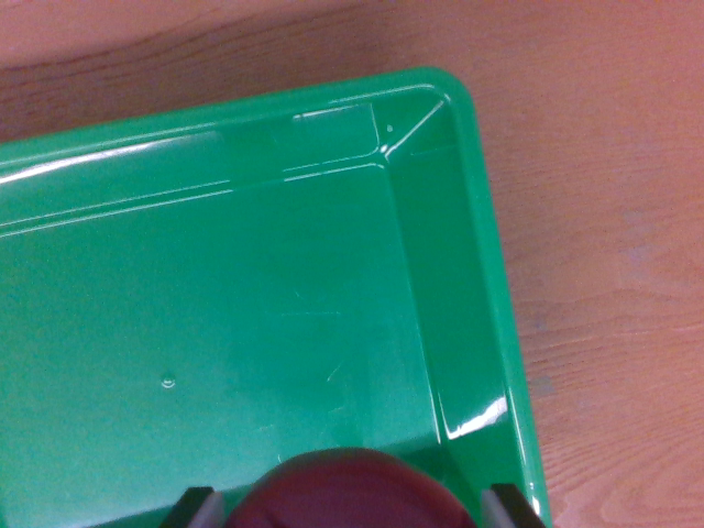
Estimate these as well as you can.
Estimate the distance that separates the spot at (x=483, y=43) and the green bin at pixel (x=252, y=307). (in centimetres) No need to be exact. approximately 23 cm
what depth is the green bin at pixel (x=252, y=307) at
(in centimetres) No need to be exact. approximately 45 cm
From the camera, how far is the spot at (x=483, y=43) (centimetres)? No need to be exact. approximately 45 cm
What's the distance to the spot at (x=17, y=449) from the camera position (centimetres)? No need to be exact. approximately 44 cm
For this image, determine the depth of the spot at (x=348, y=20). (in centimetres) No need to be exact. approximately 44 cm
